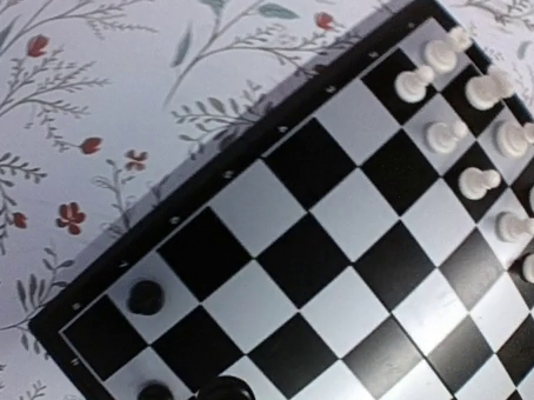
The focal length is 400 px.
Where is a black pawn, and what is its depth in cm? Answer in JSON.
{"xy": [145, 297], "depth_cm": 17.7}
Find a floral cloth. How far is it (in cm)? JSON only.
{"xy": [40, 84], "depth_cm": 20.1}
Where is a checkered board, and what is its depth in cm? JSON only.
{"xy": [322, 261], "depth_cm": 17.8}
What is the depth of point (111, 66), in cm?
20.0
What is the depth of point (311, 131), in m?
0.181
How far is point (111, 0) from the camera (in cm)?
20.2
